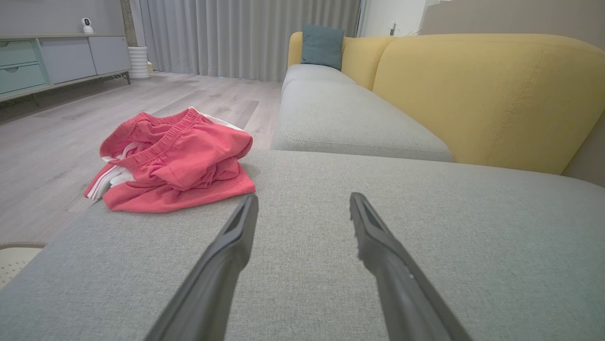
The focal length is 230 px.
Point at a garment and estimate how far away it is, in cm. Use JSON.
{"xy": [172, 161], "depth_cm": 30.2}
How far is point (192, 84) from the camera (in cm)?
283.3
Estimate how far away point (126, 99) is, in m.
2.030
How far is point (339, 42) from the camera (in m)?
2.540
